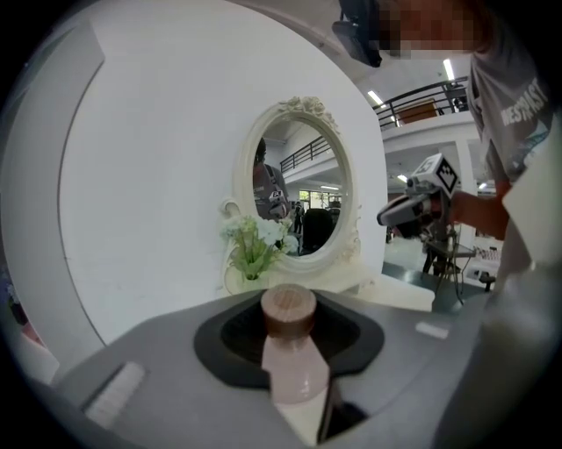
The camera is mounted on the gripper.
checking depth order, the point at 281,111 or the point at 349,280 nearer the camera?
The point at 281,111.
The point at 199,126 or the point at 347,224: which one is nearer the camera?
The point at 199,126.
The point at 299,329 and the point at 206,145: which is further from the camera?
The point at 206,145.
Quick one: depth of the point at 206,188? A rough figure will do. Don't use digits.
Thirty-four centimetres.
